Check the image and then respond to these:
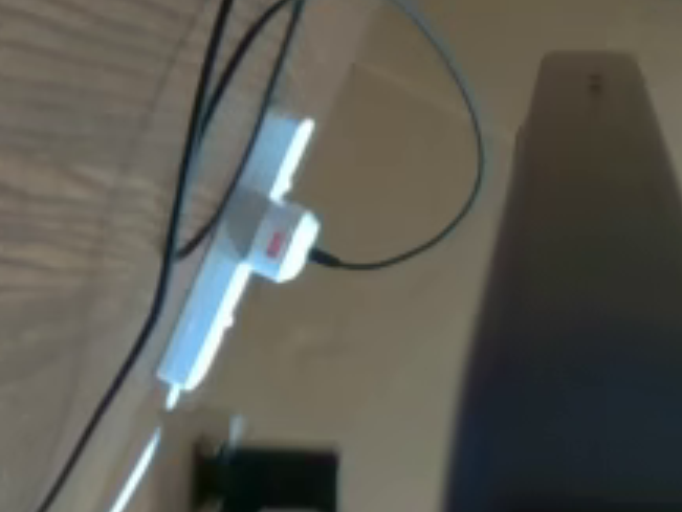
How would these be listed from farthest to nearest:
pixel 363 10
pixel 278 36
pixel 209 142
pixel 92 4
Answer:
pixel 363 10 → pixel 278 36 → pixel 209 142 → pixel 92 4

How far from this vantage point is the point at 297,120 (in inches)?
27.68

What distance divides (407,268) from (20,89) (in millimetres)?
791

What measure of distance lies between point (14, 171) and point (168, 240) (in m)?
0.239

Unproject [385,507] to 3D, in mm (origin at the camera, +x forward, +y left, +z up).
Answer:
(1089, -47, -271)

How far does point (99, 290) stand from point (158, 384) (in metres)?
0.283

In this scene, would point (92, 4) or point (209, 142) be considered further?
point (209, 142)

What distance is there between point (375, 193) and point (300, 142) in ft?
1.190

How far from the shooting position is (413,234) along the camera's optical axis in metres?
1.078

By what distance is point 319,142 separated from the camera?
108.3 cm

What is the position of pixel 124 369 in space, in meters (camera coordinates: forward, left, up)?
(0.610, 0.122, -0.066)

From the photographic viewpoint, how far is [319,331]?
3.561 feet

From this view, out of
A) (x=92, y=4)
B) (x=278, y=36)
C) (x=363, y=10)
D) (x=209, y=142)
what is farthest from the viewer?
(x=363, y=10)

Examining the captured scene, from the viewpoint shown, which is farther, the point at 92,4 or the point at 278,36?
the point at 278,36

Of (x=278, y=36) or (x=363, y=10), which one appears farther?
(x=363, y=10)

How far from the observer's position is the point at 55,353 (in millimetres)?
457

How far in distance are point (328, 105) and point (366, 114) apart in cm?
7.9

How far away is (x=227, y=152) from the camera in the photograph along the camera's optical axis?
0.621 m

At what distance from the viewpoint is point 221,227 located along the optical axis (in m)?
0.715

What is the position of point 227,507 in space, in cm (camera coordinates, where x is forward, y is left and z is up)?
(28.6, 3.1, -7.0)

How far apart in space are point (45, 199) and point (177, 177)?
17.5 cm

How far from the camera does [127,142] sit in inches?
16.69

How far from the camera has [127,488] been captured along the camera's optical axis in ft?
2.630
